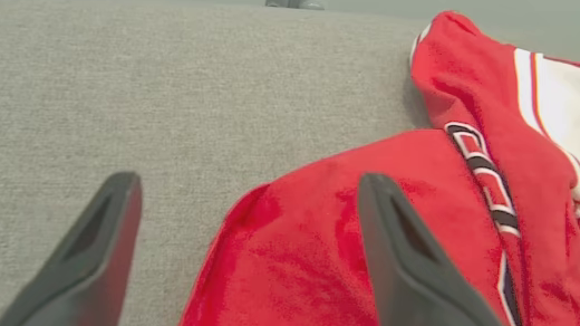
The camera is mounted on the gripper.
what depth is the point at 103,79 at
Round it. Tell me briefly. The depth of the point at 103,79 is 30 cm.
what depth is the point at 175,120 at
Round it. Tell me briefly. The depth of the point at 175,120 is 28 cm.
what depth is the point at 438,306 at
Round it. Tell me briefly. The depth of the point at 438,306 is 8 cm.
what depth is the point at 114,96 at
Round it. Tell me briefly. The depth of the point at 114,96 is 29 cm.
